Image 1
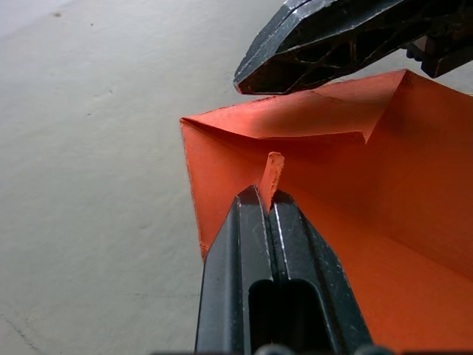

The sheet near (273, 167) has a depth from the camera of 9.9 centimetres.
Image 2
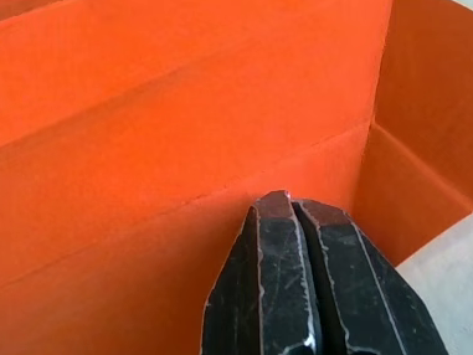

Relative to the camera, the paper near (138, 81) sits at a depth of 11.9 centimetres.
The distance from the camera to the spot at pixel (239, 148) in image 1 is 11.8 centimetres.
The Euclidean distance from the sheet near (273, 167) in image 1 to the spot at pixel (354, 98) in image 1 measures 5.8 centimetres.
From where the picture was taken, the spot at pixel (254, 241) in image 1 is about 6.5 centimetres away.
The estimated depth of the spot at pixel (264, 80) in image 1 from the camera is 10.6 centimetres.
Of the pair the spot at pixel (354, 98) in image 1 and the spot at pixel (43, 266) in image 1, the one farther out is the spot at pixel (354, 98) in image 1.
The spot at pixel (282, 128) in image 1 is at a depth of 11.9 centimetres.
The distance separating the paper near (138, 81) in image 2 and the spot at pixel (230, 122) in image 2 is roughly 2.6 centimetres.
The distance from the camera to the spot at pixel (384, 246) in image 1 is 9.9 centimetres.
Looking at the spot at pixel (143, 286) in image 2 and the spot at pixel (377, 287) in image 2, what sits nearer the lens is the spot at pixel (377, 287) in image 2.
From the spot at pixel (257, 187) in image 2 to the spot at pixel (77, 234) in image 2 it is 3.9 centimetres.
